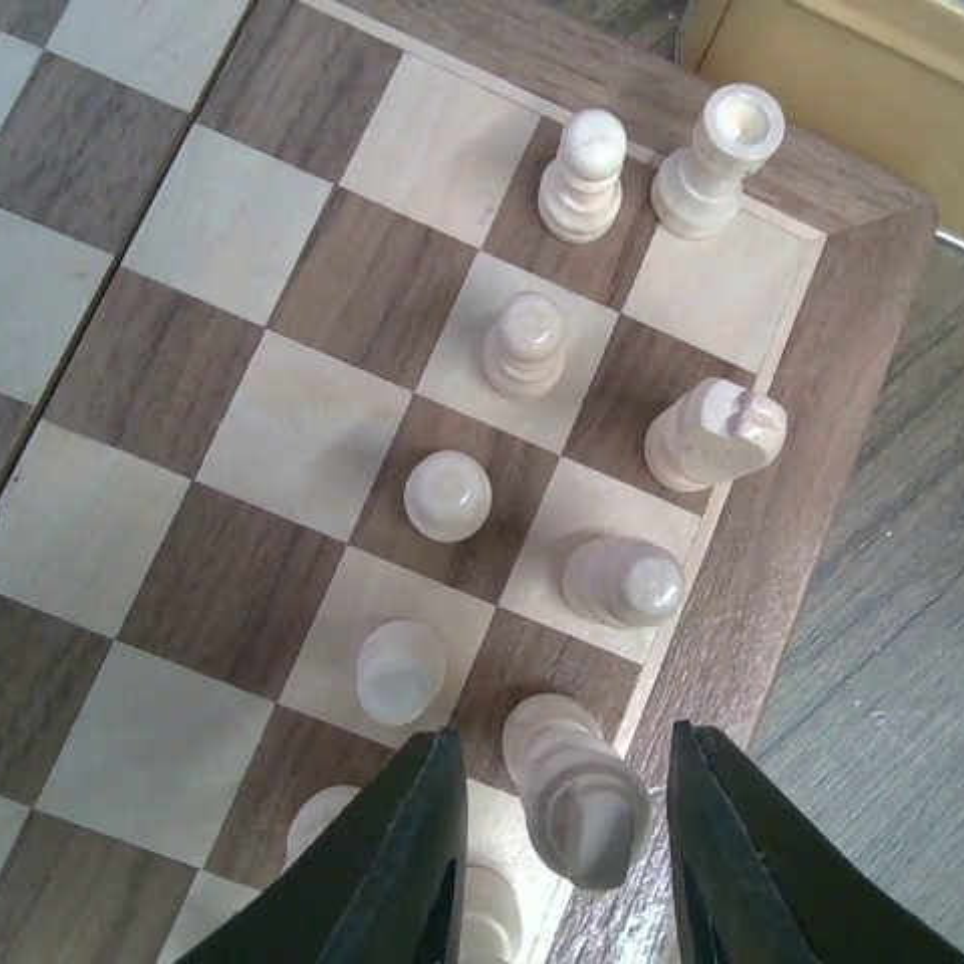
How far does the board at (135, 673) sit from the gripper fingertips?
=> 0.086 m
